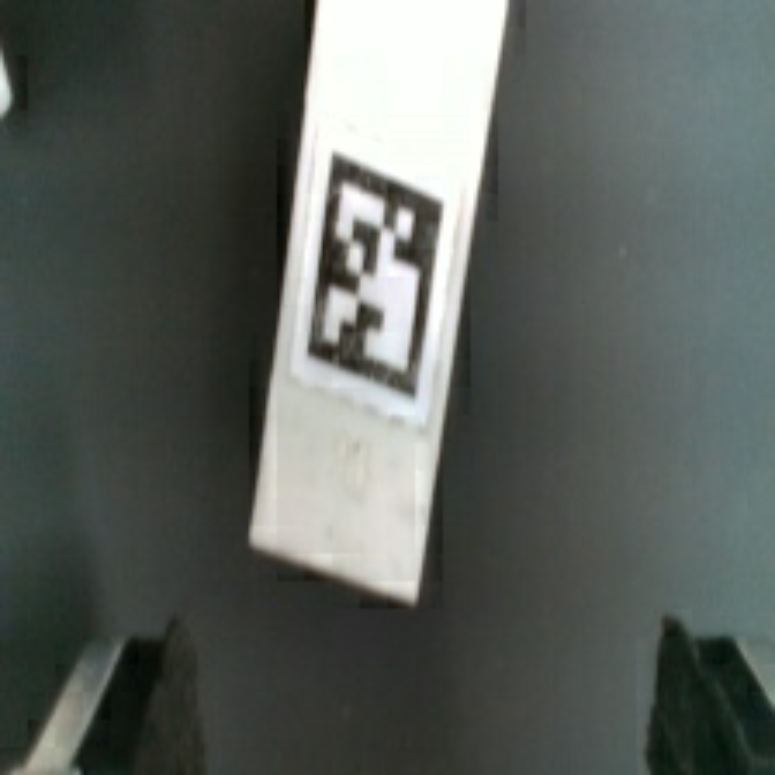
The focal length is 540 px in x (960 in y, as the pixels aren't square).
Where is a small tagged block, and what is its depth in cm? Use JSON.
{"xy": [399, 91], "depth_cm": 8.9}
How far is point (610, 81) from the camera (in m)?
0.122
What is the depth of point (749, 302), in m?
0.129
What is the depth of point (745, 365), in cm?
13.0
